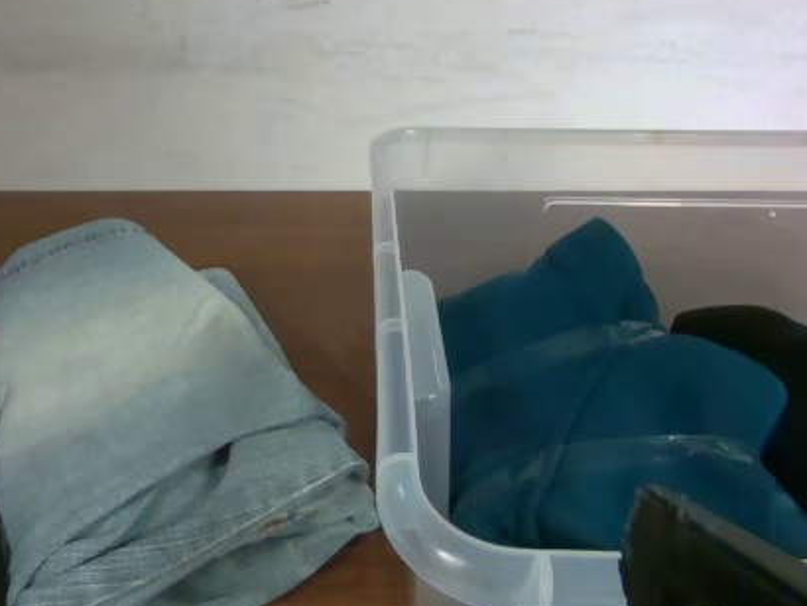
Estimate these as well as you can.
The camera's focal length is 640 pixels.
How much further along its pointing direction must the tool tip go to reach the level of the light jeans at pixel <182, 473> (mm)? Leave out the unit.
131
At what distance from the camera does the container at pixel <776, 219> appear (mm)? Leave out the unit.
355
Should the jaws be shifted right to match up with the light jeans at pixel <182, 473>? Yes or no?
No
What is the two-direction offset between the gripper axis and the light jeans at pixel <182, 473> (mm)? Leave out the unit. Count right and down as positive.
[-56, +107]
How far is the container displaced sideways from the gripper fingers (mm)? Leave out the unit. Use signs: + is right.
+255
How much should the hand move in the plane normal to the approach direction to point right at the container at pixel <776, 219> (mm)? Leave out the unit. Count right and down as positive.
[+255, +45]
